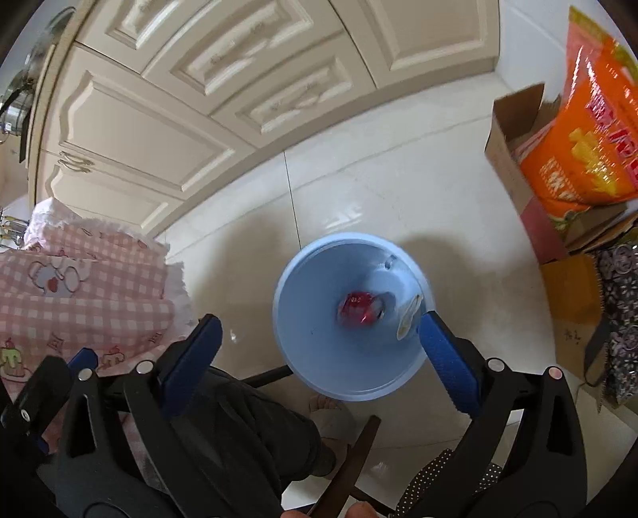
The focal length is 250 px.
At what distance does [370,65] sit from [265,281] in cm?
68.2

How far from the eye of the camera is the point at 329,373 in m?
0.369

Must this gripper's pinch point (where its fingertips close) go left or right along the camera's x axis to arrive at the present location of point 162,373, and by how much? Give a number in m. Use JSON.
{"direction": "left", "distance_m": 0.057}

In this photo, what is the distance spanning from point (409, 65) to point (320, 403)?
0.930m

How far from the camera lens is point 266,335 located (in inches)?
28.03

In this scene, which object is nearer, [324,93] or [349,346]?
[349,346]

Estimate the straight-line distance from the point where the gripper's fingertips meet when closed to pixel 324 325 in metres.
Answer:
0.380

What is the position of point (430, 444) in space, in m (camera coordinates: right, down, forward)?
(0.287, 0.520, 0.437)

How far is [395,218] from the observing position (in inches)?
23.35

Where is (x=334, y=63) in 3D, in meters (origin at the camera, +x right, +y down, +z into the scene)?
(0.032, -0.433, 0.469)

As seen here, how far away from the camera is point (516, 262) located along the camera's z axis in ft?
1.442

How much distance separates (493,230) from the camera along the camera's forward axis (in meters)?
0.476

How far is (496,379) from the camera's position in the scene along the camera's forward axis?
0.186 feet

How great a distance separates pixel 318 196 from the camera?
2.301 ft

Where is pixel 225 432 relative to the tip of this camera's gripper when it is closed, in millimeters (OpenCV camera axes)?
(-98, 155, 55)

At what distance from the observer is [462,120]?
0.537 metres

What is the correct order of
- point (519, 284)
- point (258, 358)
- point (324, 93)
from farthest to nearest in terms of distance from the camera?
1. point (258, 358)
2. point (324, 93)
3. point (519, 284)

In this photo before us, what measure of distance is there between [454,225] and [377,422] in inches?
20.77

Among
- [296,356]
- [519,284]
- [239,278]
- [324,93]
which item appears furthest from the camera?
[239,278]

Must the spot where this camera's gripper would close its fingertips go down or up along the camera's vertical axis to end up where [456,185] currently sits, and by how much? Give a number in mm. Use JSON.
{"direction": "up", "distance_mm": 185}

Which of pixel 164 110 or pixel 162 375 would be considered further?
pixel 164 110

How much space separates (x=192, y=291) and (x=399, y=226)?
2.717ft

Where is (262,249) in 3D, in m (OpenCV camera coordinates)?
(-0.184, 0.012, 0.767)

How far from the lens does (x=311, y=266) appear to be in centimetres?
41.9

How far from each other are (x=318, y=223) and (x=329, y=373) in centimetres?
42.2

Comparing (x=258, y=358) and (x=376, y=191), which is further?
(x=258, y=358)

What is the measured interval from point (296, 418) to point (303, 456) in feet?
0.207
